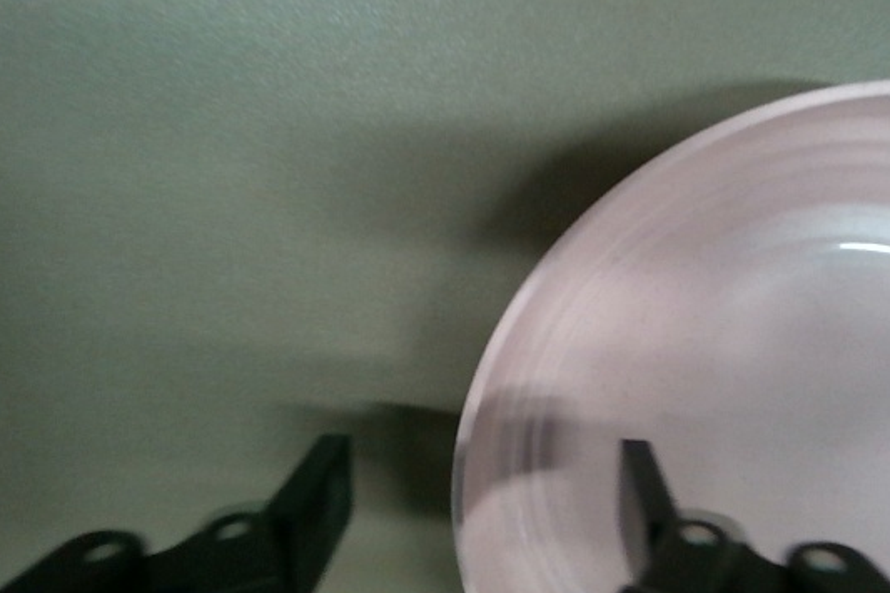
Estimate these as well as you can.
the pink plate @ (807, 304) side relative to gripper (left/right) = Right.
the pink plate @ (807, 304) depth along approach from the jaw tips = 0.009m.
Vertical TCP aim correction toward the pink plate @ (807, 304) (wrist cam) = Up.
